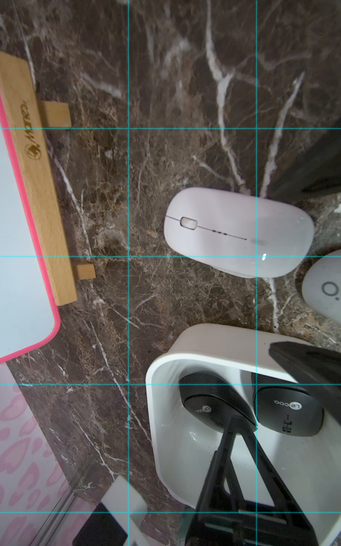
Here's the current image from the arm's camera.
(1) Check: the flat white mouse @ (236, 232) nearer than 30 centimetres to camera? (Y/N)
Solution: Y
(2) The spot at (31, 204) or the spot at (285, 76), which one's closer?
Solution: the spot at (285, 76)
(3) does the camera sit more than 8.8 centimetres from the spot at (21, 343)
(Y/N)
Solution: Y
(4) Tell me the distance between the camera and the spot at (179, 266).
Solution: approximately 20.2 centimetres
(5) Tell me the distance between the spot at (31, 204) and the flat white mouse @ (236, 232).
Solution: approximately 15.7 centimetres
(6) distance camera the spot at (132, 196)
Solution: approximately 19.2 centimetres
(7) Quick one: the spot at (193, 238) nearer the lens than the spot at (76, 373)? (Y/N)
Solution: Y
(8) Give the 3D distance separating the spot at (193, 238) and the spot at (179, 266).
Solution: approximately 5.0 centimetres
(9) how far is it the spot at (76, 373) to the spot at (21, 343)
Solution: approximately 18.5 centimetres
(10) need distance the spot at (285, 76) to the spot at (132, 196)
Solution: approximately 13.6 centimetres
